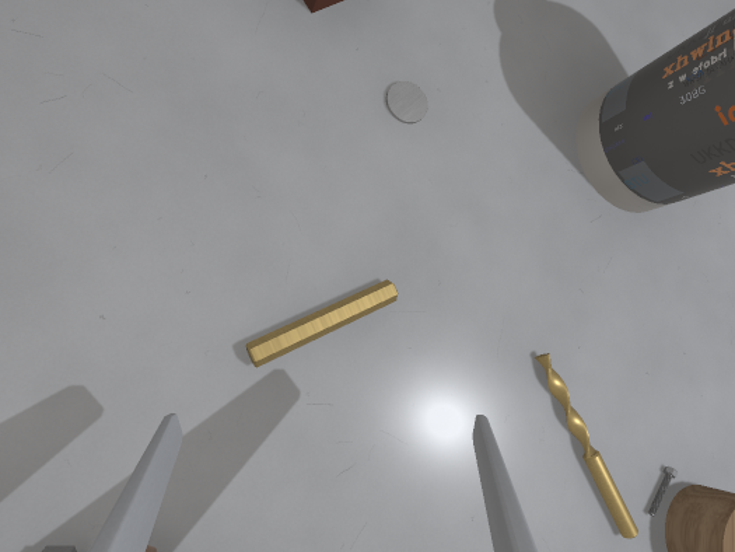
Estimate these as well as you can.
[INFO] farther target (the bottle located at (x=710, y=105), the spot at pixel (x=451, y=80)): the spot at pixel (x=451, y=80)
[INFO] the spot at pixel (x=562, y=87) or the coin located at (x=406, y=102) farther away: the spot at pixel (x=562, y=87)
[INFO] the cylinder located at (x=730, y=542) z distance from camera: 7.9 in
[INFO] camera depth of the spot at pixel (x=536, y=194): 9.0 in
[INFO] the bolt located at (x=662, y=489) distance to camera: 8.7 in
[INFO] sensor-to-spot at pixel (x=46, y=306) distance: 6.2 in
